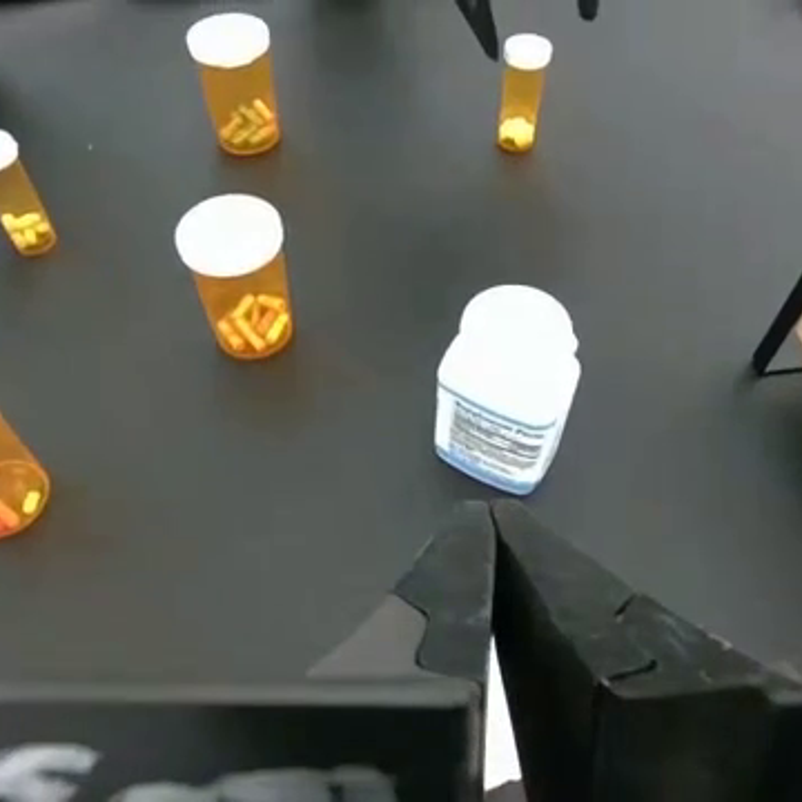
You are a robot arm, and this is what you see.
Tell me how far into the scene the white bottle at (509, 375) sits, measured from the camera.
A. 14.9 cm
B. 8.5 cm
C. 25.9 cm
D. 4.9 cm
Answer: C
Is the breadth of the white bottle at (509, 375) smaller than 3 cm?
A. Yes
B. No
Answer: B
